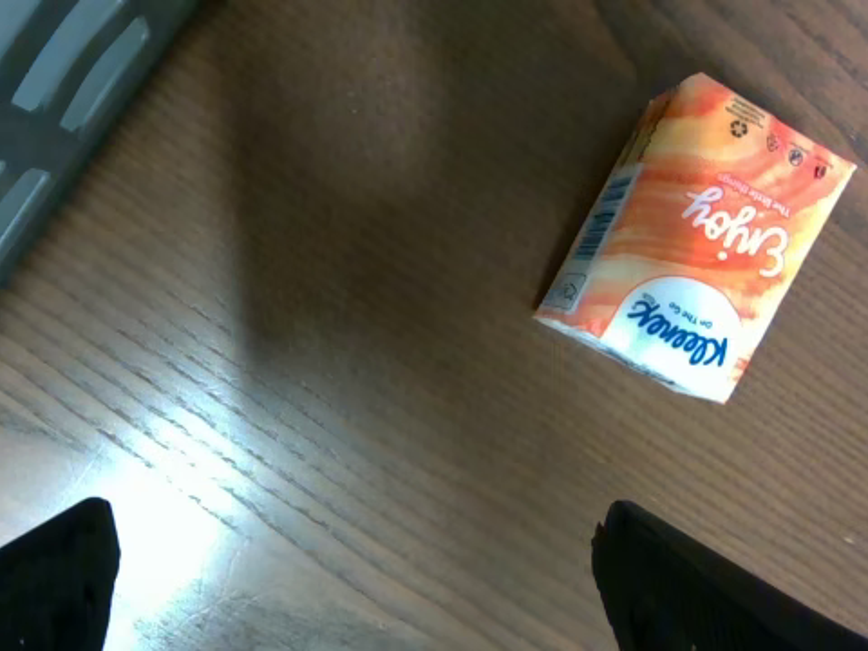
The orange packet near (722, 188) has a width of 0.055 metres.
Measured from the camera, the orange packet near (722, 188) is 0.153 metres away.
